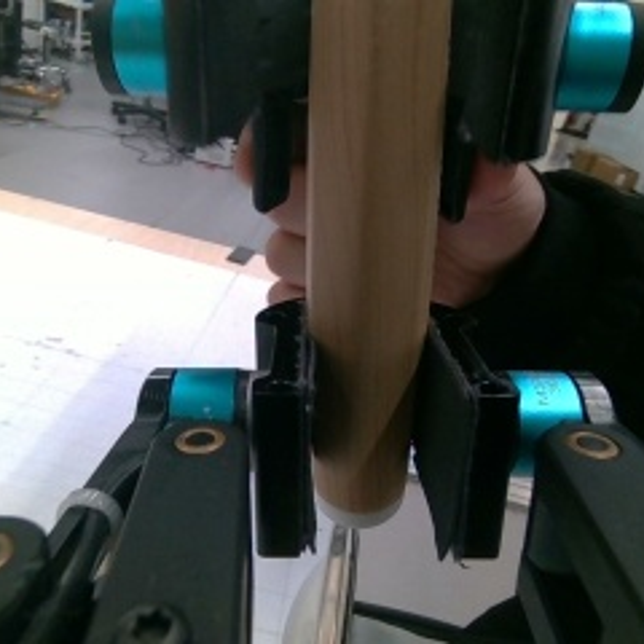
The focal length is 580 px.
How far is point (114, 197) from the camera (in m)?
2.556
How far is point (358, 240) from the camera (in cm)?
8.3
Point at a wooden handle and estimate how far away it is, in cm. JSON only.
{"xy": [379, 38], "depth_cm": 7.4}
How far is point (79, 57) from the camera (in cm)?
432.6
